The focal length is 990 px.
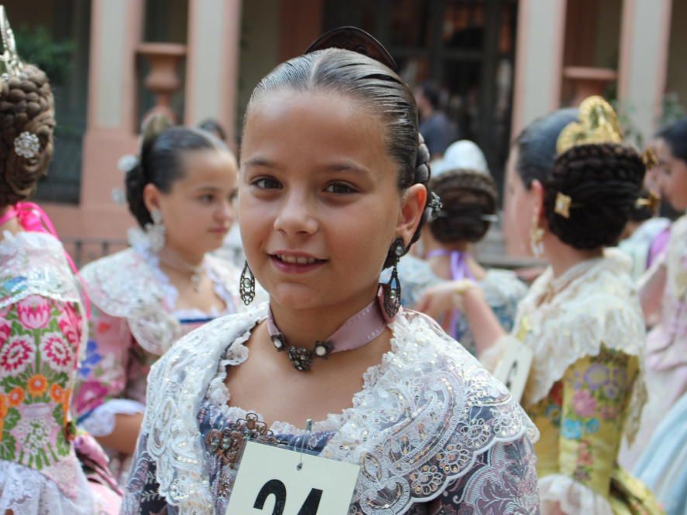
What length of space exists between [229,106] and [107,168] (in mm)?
1489

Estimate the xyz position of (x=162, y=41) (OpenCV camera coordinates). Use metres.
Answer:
(-2.37, -2.83, 12.93)

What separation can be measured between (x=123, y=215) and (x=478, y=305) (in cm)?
770

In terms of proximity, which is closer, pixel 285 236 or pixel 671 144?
pixel 285 236

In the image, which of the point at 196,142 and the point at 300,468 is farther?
the point at 196,142

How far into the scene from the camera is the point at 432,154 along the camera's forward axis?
9612 mm

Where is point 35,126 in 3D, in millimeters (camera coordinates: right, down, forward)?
(-750, -320, 2405)

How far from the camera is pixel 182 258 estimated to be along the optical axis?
11.8 feet

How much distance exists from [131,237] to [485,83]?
10122 mm

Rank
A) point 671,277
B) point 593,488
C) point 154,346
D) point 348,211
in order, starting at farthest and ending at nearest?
point 671,277
point 154,346
point 593,488
point 348,211

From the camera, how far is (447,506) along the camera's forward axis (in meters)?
1.64

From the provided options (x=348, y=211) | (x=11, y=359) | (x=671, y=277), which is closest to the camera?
(x=348, y=211)

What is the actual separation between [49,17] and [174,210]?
10453mm

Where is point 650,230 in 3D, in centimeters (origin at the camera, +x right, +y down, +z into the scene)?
(198, -17, 634)

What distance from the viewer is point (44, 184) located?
11.9m

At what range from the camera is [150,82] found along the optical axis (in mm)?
10600

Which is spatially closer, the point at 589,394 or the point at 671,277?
the point at 589,394

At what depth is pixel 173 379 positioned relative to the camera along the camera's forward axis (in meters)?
1.86

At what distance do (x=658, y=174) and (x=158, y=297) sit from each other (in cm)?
327

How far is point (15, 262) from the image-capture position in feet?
7.70

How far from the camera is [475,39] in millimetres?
13176

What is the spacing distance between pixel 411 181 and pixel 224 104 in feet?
28.9

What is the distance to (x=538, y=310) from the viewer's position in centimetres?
304
